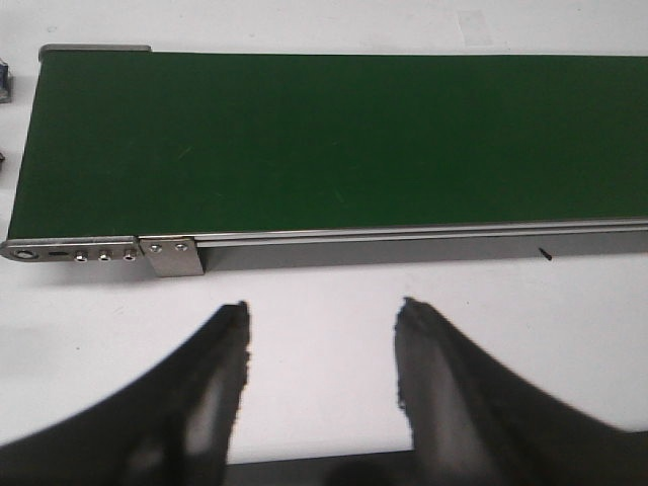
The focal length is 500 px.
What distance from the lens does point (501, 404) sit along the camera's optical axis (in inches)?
3.00

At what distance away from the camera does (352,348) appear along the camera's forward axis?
14.46 inches

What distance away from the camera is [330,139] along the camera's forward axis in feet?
1.180

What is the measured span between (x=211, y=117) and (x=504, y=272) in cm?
26.0

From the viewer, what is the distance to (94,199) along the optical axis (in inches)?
12.60

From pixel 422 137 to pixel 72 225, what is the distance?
0.805 feet

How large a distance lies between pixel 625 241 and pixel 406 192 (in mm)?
220

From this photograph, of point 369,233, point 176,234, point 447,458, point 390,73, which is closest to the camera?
point 447,458

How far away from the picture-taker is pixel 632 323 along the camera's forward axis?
401 mm

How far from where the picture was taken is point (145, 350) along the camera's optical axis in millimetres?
350

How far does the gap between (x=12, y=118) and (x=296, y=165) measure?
0.827 feet

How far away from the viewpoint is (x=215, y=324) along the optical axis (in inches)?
4.25

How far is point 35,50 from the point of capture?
1.462 feet

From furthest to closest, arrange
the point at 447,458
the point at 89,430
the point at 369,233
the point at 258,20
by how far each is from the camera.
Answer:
the point at 258,20
the point at 369,233
the point at 447,458
the point at 89,430

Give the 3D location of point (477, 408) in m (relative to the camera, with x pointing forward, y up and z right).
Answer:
(0.079, -0.030, 0.024)

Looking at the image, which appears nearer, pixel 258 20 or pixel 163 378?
pixel 163 378

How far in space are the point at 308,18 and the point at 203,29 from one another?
0.104 metres

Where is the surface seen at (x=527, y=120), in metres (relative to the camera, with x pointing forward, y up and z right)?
(0.386, 0.077, 0.156)

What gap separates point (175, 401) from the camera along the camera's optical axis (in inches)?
3.05

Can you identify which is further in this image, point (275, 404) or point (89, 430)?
point (275, 404)

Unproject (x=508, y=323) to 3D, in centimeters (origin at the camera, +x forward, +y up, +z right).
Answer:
(38.8, -8.0, 14.3)

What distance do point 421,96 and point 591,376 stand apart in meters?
0.248

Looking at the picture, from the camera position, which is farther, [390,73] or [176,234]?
[390,73]
